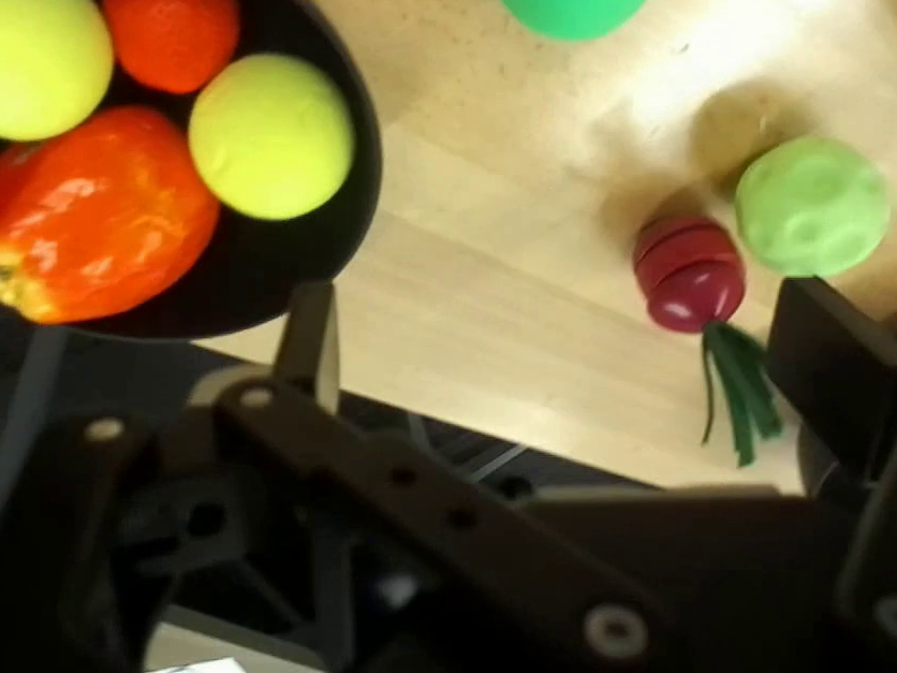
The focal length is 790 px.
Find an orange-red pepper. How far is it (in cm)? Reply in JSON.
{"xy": [98, 218], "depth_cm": 27.6}
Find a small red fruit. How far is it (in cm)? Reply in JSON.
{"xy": [172, 25], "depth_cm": 26.0}
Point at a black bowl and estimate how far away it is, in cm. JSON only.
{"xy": [258, 271], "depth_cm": 34.1}
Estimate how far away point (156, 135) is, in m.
0.284
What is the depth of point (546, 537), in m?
0.078
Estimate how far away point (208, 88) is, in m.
0.279
